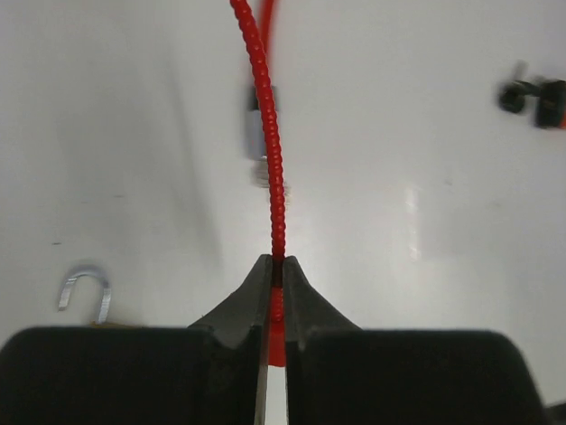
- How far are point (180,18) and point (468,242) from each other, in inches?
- 13.4 inches
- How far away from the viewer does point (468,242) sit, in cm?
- 35.5 centimeters
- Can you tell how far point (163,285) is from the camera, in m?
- 0.301 meters
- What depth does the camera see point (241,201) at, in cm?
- 30.7 centimeters
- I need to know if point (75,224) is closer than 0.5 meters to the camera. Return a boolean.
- True
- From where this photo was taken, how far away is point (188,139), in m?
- 0.295 meters
